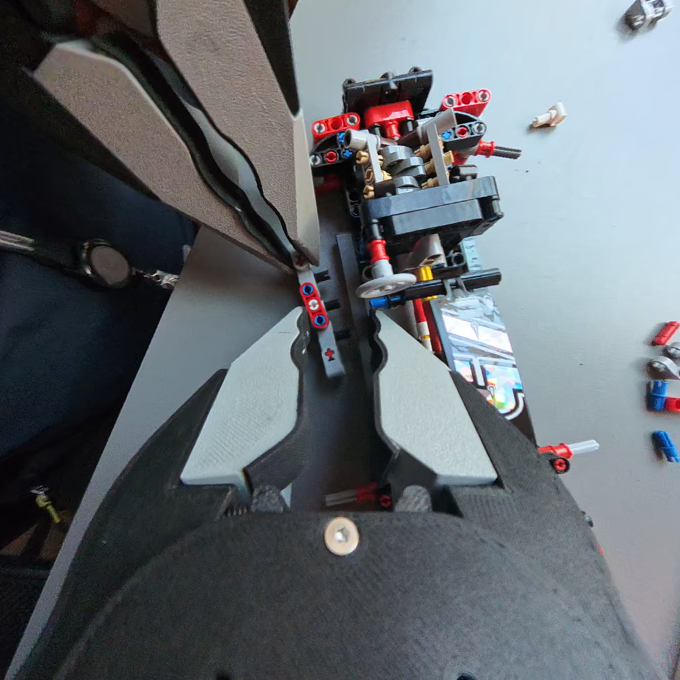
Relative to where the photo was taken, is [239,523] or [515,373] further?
[515,373]

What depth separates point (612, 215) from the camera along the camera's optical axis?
162 millimetres

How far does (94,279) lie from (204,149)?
11.6 centimetres

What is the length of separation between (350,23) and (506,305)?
18.7cm

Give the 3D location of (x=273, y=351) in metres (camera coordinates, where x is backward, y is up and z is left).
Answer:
(-0.103, -0.004, 0.024)

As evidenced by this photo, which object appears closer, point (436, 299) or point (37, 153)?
point (436, 299)

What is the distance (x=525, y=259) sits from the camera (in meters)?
0.161

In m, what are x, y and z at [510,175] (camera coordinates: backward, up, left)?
(-0.163, 0.094, -0.098)

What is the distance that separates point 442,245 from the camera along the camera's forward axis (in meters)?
0.120

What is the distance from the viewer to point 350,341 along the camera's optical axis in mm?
157

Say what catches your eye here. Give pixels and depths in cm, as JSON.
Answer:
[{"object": "grey beam", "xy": [327, 346], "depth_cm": 14.5}]

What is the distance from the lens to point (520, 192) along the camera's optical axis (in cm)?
16.2

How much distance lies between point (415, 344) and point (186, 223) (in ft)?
0.695

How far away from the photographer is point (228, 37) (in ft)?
0.252

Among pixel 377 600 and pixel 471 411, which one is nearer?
pixel 377 600

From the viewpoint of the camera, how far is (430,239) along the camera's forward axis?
0.354ft

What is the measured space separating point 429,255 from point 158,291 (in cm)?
18.5

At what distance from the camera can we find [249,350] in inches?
4.08
